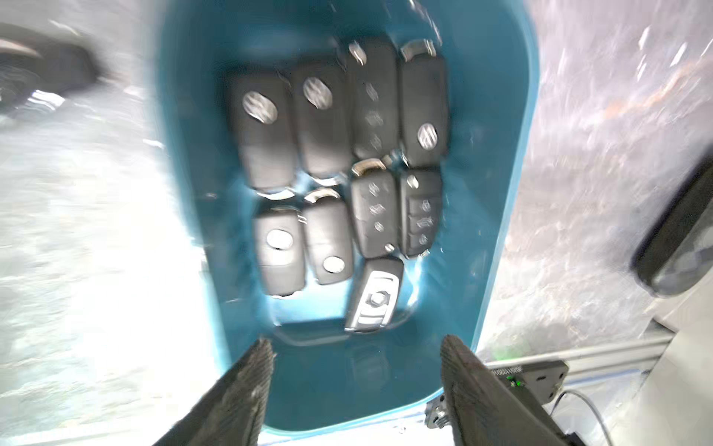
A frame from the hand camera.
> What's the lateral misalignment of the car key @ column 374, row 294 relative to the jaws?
right by 1.5 centimetres
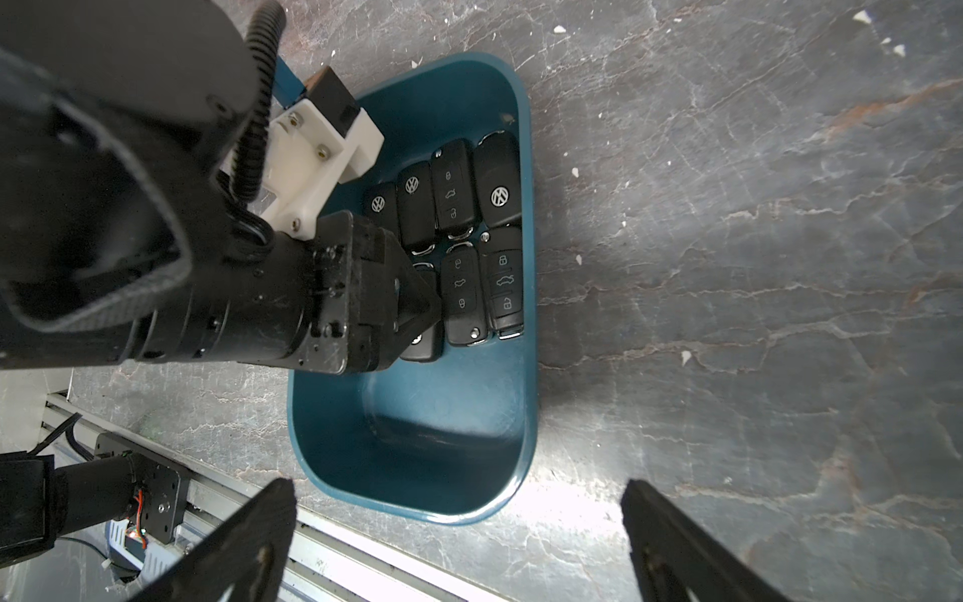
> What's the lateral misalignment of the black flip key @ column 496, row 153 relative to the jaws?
right by 2.1 centimetres
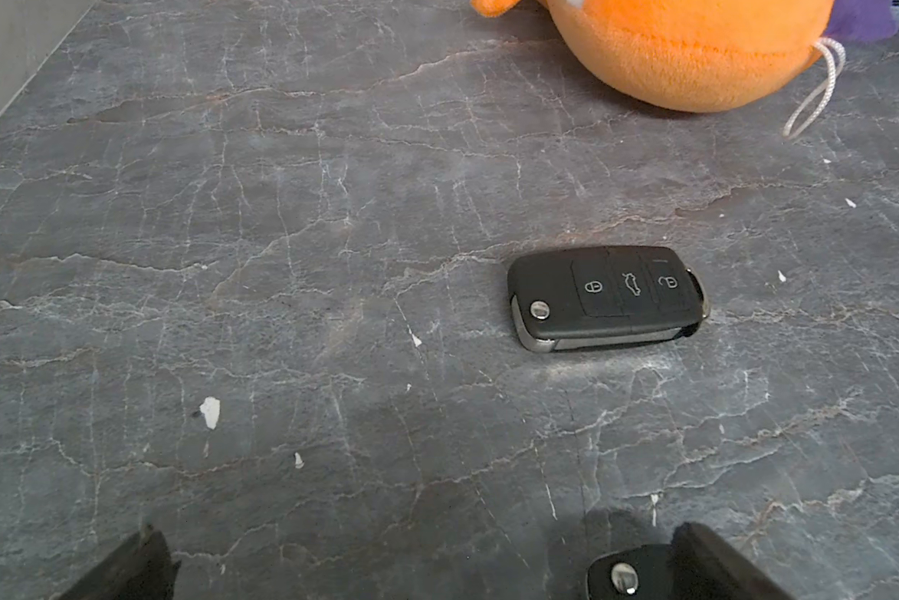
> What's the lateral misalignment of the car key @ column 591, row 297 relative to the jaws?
right by 5.8 centimetres
